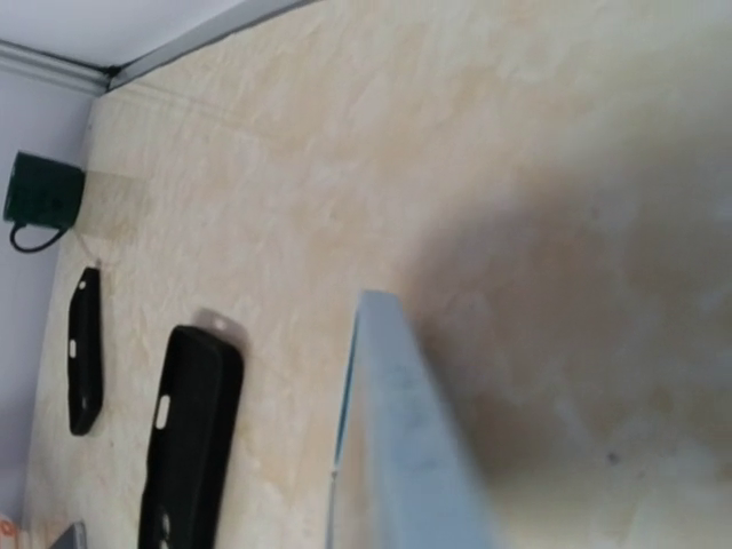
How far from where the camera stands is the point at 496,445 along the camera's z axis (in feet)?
0.49

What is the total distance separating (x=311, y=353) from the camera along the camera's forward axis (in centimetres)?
22.5

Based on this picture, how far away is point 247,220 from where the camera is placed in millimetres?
287

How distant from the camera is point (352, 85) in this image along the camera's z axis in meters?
0.23

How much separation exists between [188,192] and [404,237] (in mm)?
216

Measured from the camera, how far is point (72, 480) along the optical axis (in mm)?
516

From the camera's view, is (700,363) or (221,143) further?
(221,143)

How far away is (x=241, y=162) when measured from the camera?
12.02 inches

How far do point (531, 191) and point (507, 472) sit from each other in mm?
75

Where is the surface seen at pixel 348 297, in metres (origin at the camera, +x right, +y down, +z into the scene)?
(-0.004, 0.008, 0.212)

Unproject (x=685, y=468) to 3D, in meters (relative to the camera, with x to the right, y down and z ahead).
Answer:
(0.068, 0.041, 0.110)

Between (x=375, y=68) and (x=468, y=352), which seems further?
(x=375, y=68)

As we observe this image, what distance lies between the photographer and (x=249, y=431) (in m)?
0.25

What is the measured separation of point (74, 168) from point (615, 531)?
724mm

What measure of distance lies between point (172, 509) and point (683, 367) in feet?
0.92

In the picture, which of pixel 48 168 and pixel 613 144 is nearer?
pixel 613 144

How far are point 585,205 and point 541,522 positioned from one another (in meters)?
0.08

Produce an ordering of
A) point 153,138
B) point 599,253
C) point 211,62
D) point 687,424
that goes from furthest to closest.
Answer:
point 153,138 > point 211,62 > point 599,253 > point 687,424

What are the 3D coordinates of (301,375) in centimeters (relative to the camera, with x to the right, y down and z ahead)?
(-2.3, 4.0, 22.8)

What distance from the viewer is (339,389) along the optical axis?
0.682 feet

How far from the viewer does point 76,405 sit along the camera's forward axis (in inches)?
19.84

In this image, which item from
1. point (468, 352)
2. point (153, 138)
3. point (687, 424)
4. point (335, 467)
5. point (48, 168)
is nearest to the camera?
point (687, 424)

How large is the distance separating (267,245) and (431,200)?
105mm
